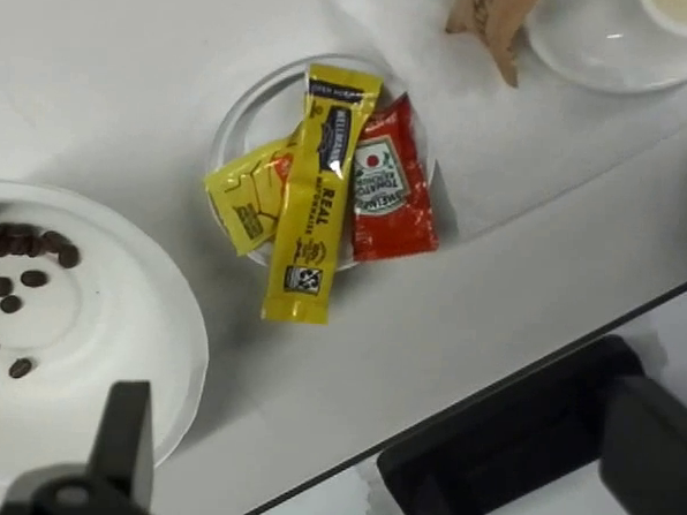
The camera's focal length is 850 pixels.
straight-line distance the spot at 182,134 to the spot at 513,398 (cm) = 20.7
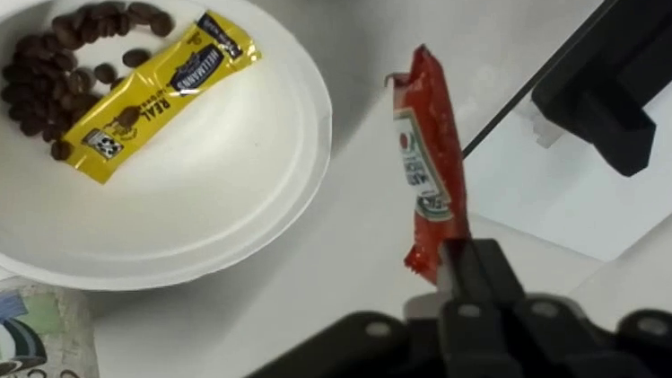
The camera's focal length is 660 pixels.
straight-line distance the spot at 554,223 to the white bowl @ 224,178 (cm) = 24.9
